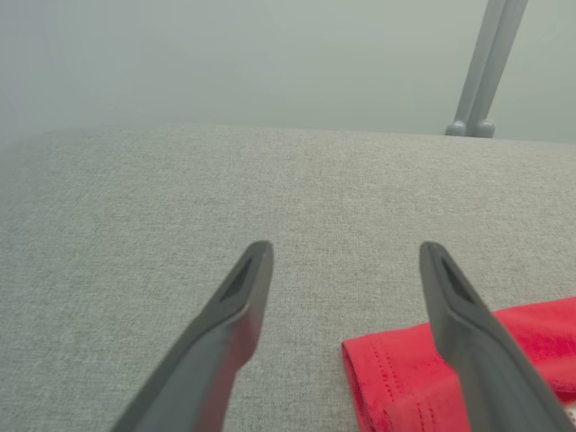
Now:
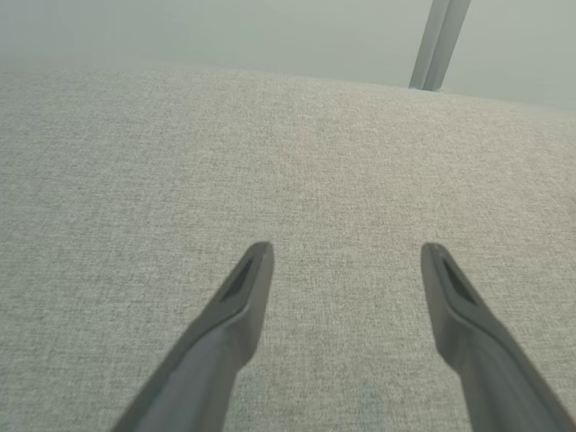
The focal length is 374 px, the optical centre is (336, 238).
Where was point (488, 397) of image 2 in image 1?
on the gripper
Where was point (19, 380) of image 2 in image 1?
out of view
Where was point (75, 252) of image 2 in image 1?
hidden
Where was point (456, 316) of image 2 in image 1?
on the gripper
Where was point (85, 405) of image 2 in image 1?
out of view
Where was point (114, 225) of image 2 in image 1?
hidden
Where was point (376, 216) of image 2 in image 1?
hidden
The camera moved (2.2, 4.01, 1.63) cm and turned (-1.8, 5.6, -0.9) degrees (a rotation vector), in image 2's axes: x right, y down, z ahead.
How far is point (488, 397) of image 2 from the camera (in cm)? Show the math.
Same point in image 1: it moves with the camera, so can't triangulate
Depth by eye ~ 6.9 cm
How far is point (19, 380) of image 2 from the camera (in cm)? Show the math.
Same point in image 1: out of view, so can't triangulate
Depth by eye ~ 12.2 cm
